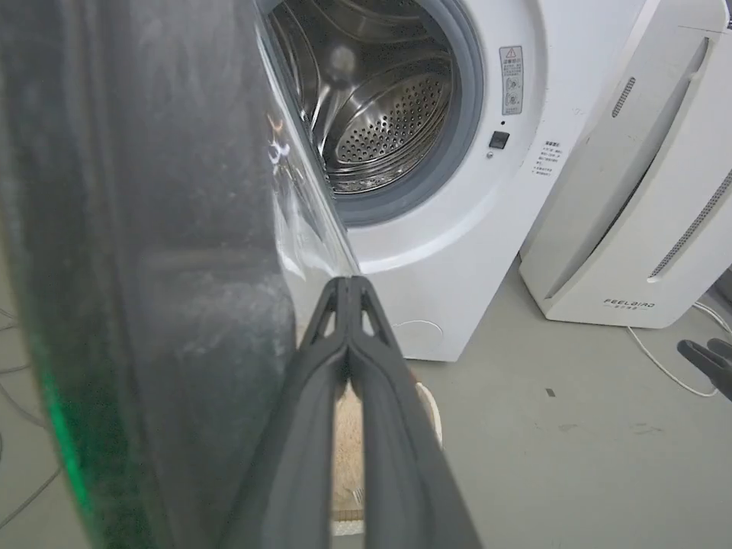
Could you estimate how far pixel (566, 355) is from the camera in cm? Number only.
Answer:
90.3
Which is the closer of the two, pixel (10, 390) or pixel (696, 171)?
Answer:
pixel (10, 390)
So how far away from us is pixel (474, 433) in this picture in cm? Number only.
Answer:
69.7
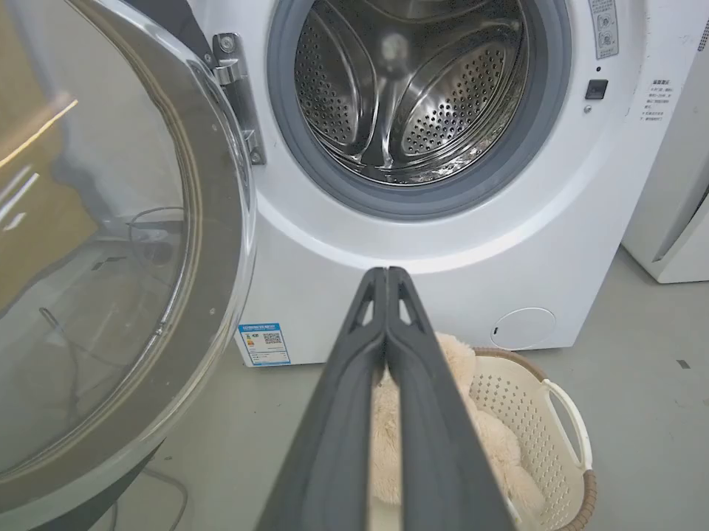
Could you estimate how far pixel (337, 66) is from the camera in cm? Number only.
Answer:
69.1
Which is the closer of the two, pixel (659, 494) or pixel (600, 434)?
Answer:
pixel (659, 494)
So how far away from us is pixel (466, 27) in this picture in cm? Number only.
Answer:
61.9
